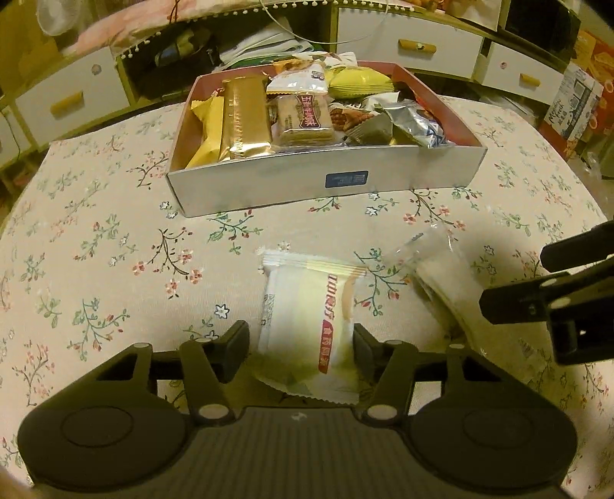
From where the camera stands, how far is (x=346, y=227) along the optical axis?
19.7cm

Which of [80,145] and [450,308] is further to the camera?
[80,145]

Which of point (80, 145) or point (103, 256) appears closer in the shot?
point (103, 256)

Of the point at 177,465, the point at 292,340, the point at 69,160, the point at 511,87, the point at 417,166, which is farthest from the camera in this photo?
the point at 511,87

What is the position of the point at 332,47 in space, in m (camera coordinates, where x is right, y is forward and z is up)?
(0.086, 0.565, 0.541)

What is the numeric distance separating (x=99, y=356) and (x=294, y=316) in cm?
13.1

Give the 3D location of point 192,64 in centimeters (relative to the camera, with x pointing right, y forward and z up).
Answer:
(-25.2, 52.6, 47.1)

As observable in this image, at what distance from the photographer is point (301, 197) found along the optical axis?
20.7cm

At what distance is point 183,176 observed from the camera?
17.2 centimetres

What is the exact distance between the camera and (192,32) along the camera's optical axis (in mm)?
480

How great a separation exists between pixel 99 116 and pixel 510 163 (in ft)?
2.925

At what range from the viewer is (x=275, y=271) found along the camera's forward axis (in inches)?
6.29

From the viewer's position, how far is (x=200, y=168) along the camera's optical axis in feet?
0.559

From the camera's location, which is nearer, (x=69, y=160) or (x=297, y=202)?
(x=297, y=202)

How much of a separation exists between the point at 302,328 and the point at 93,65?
777 millimetres

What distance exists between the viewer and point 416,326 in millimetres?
157

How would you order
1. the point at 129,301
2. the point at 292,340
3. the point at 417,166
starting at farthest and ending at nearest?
1. the point at 417,166
2. the point at 129,301
3. the point at 292,340

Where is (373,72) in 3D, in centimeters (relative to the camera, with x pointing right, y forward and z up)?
(6.1, 19.0, 15.5)

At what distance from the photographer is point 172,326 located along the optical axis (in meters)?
0.159

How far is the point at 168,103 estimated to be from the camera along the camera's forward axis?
62.1 centimetres

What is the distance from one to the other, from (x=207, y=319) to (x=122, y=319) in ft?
0.198

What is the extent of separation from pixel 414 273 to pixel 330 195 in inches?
3.41

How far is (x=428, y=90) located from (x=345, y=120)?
0.143m
